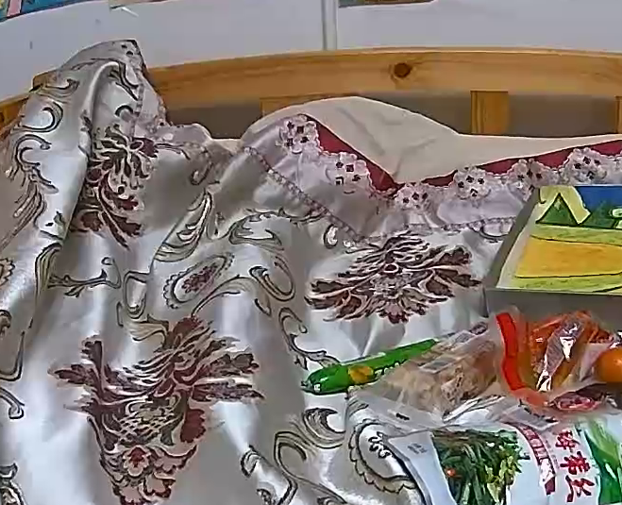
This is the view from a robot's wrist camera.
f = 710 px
- the camera and the surface at (68, 149) less than 100 cm apart?
Options: Yes | No
- Yes
- Estimate how far from the lens the surface at (55, 347) is.
Options: 5.7 cm | 45.3 cm | 11.3 cm | 22.6 cm
- 45.3 cm
- Distance of the surface at (122, 369) relative to the surface at (395, 368)?
Options: 19.9 cm | 63.1 cm | 35.4 cm
- 19.9 cm
- Compare the depth of the surface at (101, 440) and the surface at (583, 17); which is closer to the camera?
Options: the surface at (583, 17) | the surface at (101, 440)
- the surface at (101, 440)
- Range to the surface at (476, 462)?
Options: 55.4 cm | 35.1 cm
- 35.1 cm
